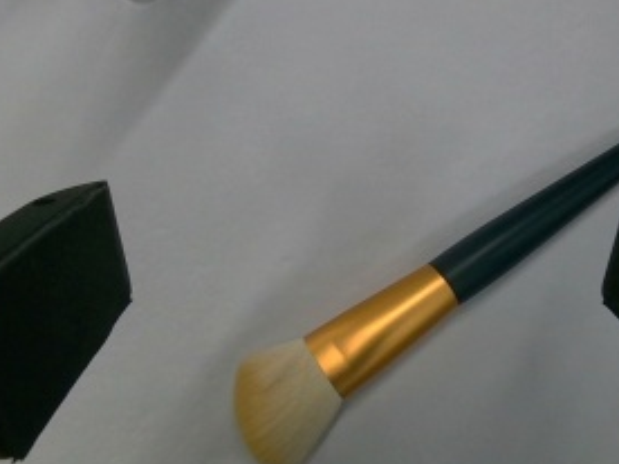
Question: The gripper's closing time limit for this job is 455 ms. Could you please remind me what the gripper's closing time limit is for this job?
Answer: 455 ms

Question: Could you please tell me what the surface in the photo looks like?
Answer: A plain, pale grey surface

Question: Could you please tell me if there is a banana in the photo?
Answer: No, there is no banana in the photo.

Question: Distance of the makeup brush located at (425, 314) from camera < 0.36 m?
Answer: Yes.

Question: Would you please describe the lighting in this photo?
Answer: Rather dim, with soft shadows

